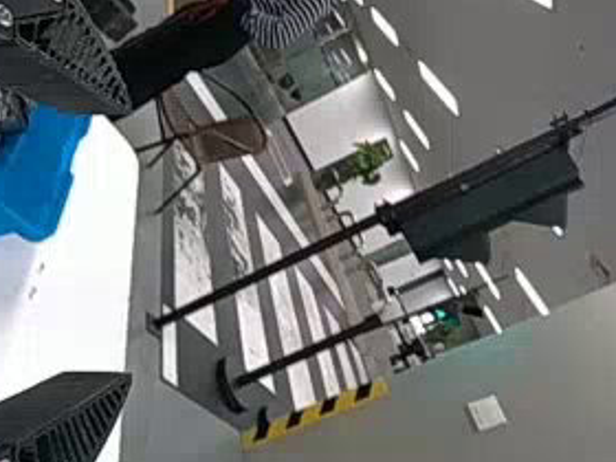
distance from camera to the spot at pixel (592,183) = 370 centimeters.
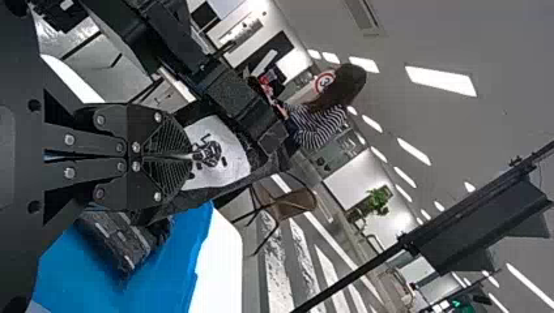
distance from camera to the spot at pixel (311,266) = 382 centimeters.
